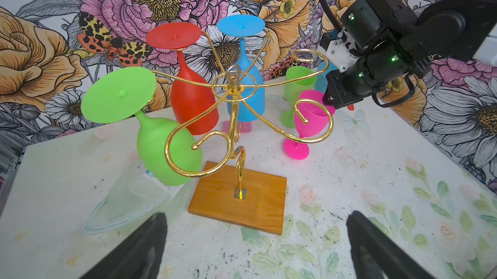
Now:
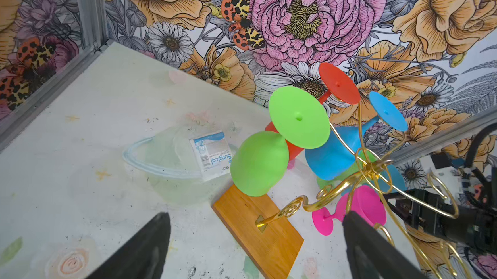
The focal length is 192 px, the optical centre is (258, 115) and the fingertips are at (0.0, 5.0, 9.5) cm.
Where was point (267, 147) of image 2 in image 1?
[145, 135]
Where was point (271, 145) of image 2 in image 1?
[145, 131]
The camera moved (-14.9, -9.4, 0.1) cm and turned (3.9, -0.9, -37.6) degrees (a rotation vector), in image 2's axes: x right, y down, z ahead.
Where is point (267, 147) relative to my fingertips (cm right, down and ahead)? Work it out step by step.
In image 1: (145, 135)
Lens distortion: small
Corrected for the turn = (145, 135) rotated by (-3.9, 0.9, 37.6) degrees = (156, 76)
Disparity in x = 156 − 267 = -111 px
Pixels from centre = 156 − 258 = -102 px
Depth = (focal length × move right − pixels from centre × move ahead) ÷ disparity = (192 × (-14.9) − (-102) × 0.1) ÷ (-111) = (-2860.8 − (-10.2)) ÷ (-111) = -2850.6 ÷ (-111) = 25.7 cm
Right of the camera ≈ 1.2 cm
Down from the camera ≈ 3.9 cm
From the fingertips = (right, down, depth) − fingertips = (1.2, 3.9, 25.7) − (0.0, 5.0, 9.5) = (1.2, -1.1, 16.2) cm
Is that point where the fingertips would close? no
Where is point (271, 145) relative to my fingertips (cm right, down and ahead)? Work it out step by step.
In image 1: (145, 131)
Lens distortion: small
Corrected for the turn = (145, 131) rotated by (-3.9, 0.9, 37.6) degrees = (159, 73)
Disparity in x = 159 − 271 = -112 px
Pixels from centre = 159 − 258 = -99 px
Depth = (focal length × move right − pixels from centre × move ahead) ÷ disparity = (192 × (-14.9) − (-99) × 0.1) ÷ (-112) = (-2860.8 − (-9.9)) ÷ (-112) = -2850.9 ÷ (-112) = 25.5 cm
Right of the camera ≈ 1.6 cm
Down from the camera ≈ 3.7 cm
From the fingertips = (right, down, depth) − fingertips = (1.6, 3.7, 25.5) − (0.0, 5.0, 9.5) = (1.6, -1.3, 16.0) cm
Is that point where the fingertips would close? no
